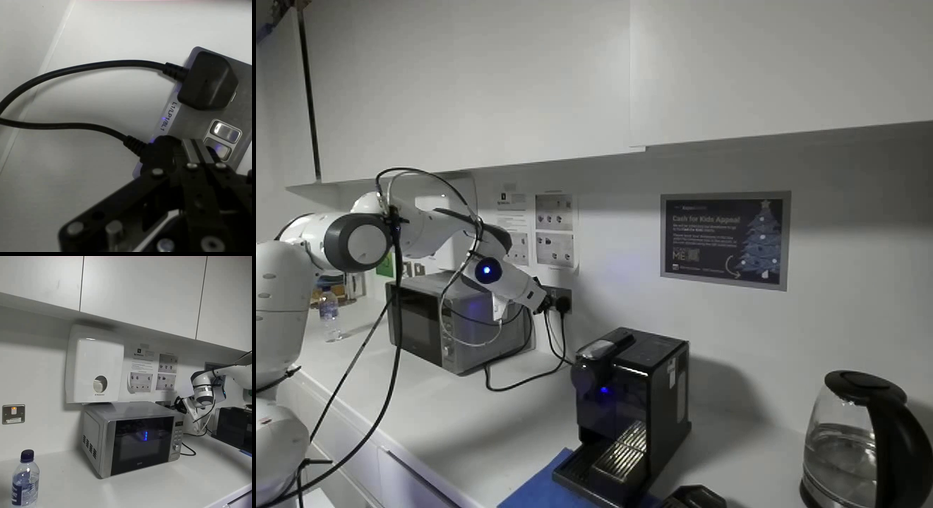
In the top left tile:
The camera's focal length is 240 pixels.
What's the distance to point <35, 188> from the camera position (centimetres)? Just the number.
30.1
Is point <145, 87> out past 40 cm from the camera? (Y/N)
N
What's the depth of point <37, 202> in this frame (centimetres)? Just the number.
30.0
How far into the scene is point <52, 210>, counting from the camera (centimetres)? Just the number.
29.0
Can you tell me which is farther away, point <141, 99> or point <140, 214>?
point <141, 99>
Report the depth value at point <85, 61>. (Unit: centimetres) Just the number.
28.1
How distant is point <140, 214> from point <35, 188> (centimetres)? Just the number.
23.2
